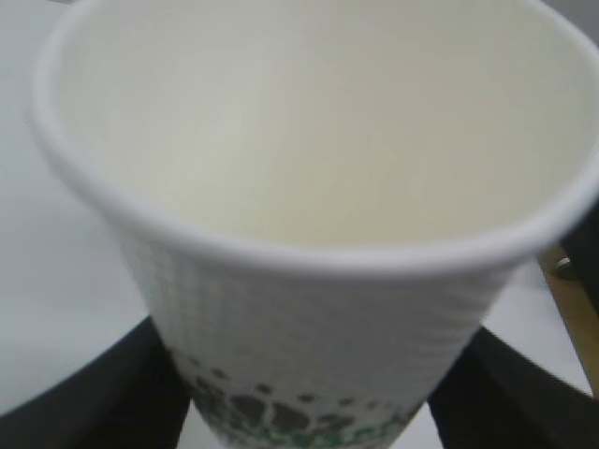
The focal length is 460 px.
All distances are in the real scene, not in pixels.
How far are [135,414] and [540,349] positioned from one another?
0.245m

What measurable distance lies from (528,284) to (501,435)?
0.247 m

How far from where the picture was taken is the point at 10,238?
0.260m

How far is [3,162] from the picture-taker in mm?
308

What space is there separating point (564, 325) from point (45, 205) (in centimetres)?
31.9

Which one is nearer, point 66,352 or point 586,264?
point 66,352

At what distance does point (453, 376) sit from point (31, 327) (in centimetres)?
20.5

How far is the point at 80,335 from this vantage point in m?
0.221

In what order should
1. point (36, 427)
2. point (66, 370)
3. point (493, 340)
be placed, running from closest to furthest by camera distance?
point (36, 427), point (493, 340), point (66, 370)

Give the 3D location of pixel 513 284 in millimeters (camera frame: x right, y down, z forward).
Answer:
(136, 48, 296)

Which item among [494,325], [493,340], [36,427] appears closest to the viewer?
[36,427]

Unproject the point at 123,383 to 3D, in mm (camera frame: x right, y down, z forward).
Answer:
(-29, 29, 77)

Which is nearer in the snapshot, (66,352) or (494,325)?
(66,352)

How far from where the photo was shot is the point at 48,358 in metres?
0.211

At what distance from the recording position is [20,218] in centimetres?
27.2

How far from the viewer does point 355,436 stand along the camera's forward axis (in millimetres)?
82

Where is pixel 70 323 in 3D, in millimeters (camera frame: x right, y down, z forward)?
(-111, 55, 226)

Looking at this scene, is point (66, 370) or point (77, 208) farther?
point (77, 208)

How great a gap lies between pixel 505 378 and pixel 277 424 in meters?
0.039

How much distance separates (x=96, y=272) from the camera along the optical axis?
25.0 cm

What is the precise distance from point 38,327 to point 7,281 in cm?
3.6

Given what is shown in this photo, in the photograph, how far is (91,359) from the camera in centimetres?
21.3

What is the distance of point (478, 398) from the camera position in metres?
0.084
